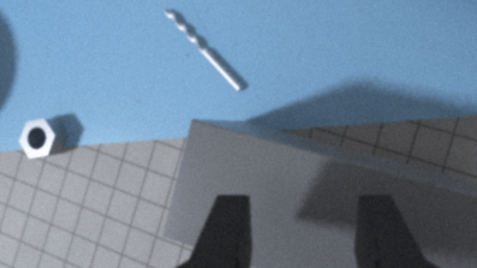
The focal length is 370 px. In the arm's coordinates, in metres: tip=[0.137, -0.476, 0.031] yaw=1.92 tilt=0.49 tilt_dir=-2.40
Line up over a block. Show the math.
Block: at (325, 206)
Going straight down, the gripper lands at: (312, 210)
Offset right in the picture ~ 0.004 m
Offset up in the picture ~ 0.002 m
Picture right, in the arm's axes = (cos(yaw), sin(yaw)) = (cos(1.92), sin(1.92)) = (-0.342, 0.940)
Picture up, in the arm's axes = (-sin(yaw), cos(yaw)) = (-0.940, -0.342)
Move = offset right * picture right + offset up * picture up = 0.004 * (-0.342, 0.940) + 0.002 * (-0.940, -0.342) = (-0.003, 0.003) m
Goal = tip + move = (0.137, -0.476) + (-0.003, 0.003) = (0.134, -0.473) m
Distance to move = sqrt((-0.003)**2 + 0.003**2) = 0.004 m
Already lined up (within 0.02 m)? 0.004 < 0.02, so yes
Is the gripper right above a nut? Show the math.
Nut: at (36, 137)
Going straight down, the gripper lands at: (312, 210)
Offset right in the picture ~ -0.160 m
Offset up in the picture ~ 0.022 m
Picture right, in the arm's axes = (cos(yaw), sin(yaw)) = (cos(1.92), sin(1.92)) = (-0.342, 0.940)
Picture up, in the arm's axes = (-sin(yaw), cos(yaw)) = (-0.940, -0.342)
Move = offset right * picture right + offset up * picture up = -0.160 * (-0.342, 0.940) + 0.022 * (-0.940, -0.342) = (0.034, -0.158) m
Goal = tip + move = (0.137, -0.476) + (0.034, -0.158) = (0.171, -0.634) m
Distance to move = sqrt(0.034**2 + (-0.158)**2) = 0.162 m
Lined up (within 0.02 m)? 0.162 >= 0.02, so no
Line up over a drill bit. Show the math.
Drill bit: at (206, 52)
Going straight down, the gripper lands at: (312, 210)
Offset right in the picture ~ -0.062 m
Offset up in the picture ~ 0.065 m
Picture right, in the arm's axes = (cos(yaw), sin(yaw)) = (cos(1.92), sin(1.92)) = (-0.342, 0.940)
Picture up, in the arm's axes = (-sin(yaw), cos(yaw)) = (-0.940, -0.342)
Move = offset right * picture right + offset up * picture up = -0.062 * (-0.342, 0.940) + 0.065 * (-0.940, -0.342) = (-0.040, -0.081) m
Goal = tip + move = (0.137, -0.476) + (-0.040, -0.081) = (0.097, -0.557) m
Distance to move = sqrt((-0.040)**2 + (-0.081)**2) = 0.090 m
Already lined up (within 0.02 m)? 0.090 >= 0.02, so no
